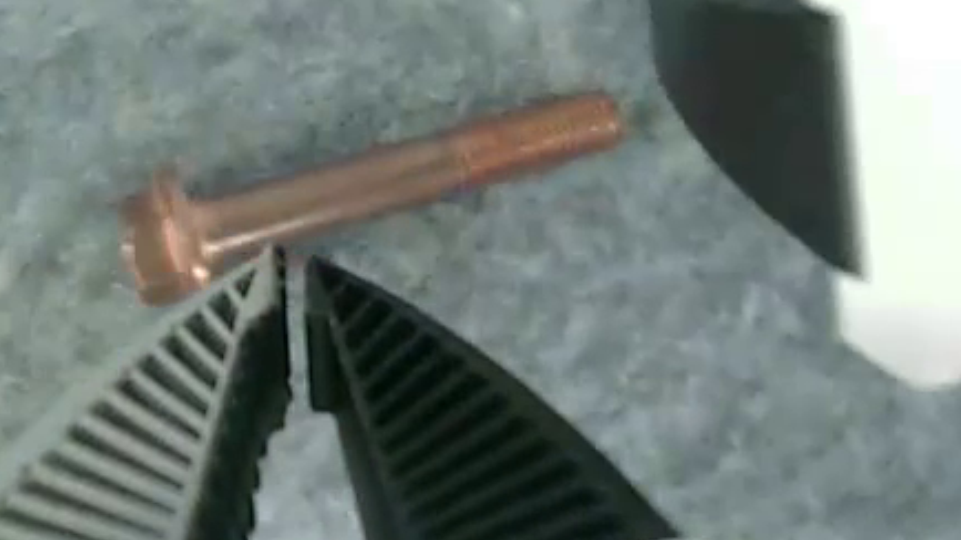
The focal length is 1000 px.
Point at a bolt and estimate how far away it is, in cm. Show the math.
Location: (359, 191)
Endpoints: (122, 254), (571, 95)
Size in pixels = √((571 - 122)² + (254 - 95)²) = 476 px
Actual size ≈ 7.1 cm
Distance = focal length · actual size / size in pixels = 1000 · 7.1 / 476 = 14.9 cm
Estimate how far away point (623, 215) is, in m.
0.157
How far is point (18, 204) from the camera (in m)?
0.148
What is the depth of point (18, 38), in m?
0.147
